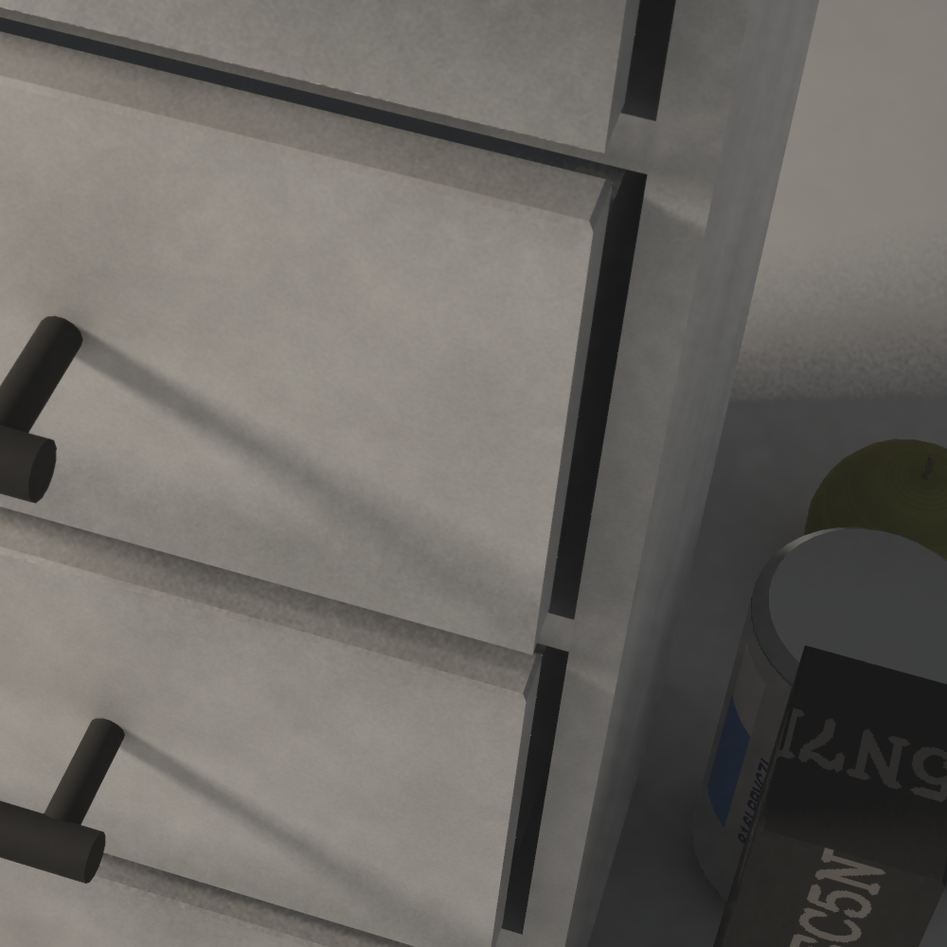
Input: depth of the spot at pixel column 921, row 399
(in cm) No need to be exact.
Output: Approximately 80 centimetres
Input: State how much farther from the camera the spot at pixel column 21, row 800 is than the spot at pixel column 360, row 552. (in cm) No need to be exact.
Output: Approximately 10 centimetres
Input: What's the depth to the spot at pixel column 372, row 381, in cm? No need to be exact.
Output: Approximately 35 centimetres
